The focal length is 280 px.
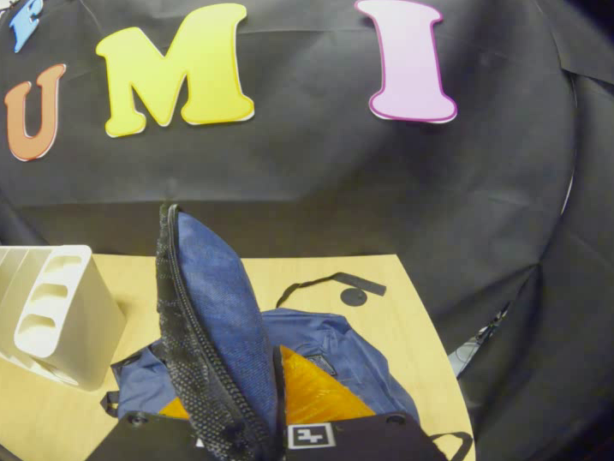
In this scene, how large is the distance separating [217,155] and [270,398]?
1.792 feet

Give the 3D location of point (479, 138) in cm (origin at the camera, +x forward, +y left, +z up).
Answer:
(52.1, -39.7, 23.9)

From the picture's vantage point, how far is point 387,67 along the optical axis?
44.4 centimetres

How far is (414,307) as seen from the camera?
0.551 metres

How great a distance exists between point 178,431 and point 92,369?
42.1cm

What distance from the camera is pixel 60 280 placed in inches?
12.45

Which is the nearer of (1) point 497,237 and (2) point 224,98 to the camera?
(2) point 224,98

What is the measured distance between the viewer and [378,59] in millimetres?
436

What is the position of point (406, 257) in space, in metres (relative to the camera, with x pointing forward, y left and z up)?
(0.698, -0.259, -0.073)

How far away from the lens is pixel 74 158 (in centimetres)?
49.7

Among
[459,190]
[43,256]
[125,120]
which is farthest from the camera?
[459,190]

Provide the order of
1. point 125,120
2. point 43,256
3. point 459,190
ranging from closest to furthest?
1. point 43,256
2. point 125,120
3. point 459,190

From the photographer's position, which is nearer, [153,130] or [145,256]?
[153,130]

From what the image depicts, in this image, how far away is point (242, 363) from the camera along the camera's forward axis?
0.077 metres

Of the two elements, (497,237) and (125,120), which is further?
(497,237)

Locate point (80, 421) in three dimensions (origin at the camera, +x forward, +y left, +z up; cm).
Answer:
(22.8, 34.9, -34.4)

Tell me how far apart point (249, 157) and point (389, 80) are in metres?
0.330

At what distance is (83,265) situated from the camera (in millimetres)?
333

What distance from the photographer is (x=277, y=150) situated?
53.6 centimetres

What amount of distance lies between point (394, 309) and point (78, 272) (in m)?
0.585

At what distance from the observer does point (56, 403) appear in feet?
0.777

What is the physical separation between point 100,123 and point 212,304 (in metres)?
0.656

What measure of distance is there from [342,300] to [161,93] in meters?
0.616
